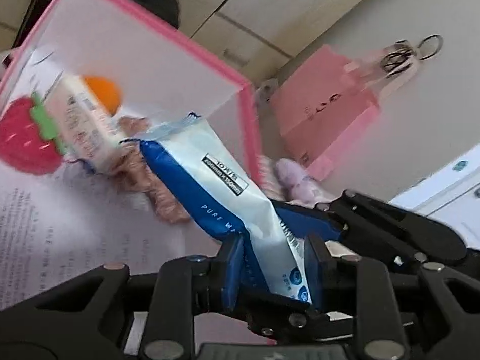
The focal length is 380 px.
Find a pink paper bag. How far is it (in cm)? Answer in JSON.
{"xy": [323, 107], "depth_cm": 100.3}
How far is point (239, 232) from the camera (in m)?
0.150
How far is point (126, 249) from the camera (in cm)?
28.8
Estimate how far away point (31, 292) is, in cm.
20.5
